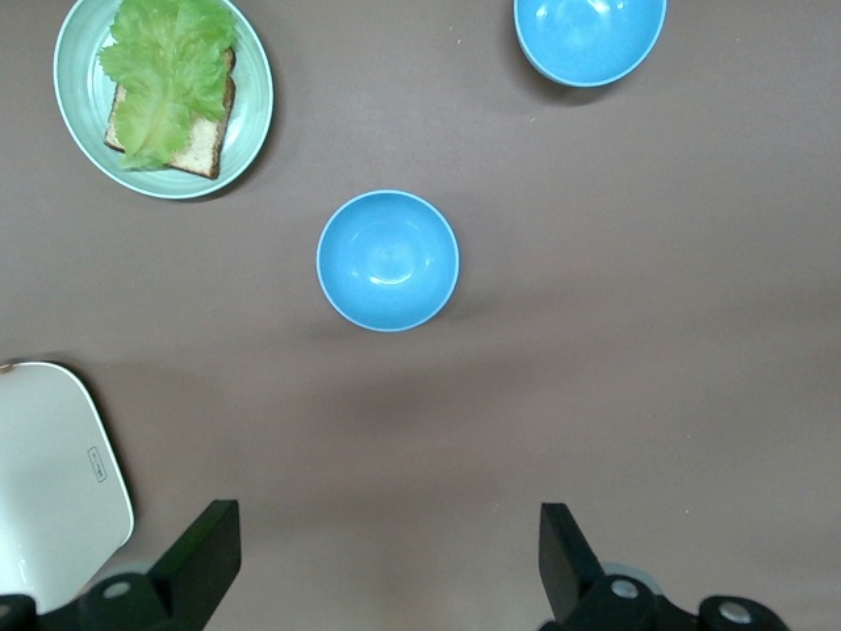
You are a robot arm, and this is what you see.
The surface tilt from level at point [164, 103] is 6 degrees.
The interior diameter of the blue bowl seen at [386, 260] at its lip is 123 mm.
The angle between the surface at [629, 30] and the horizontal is 44 degrees.
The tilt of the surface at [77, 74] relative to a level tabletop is 30 degrees.
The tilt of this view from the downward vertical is 12 degrees.
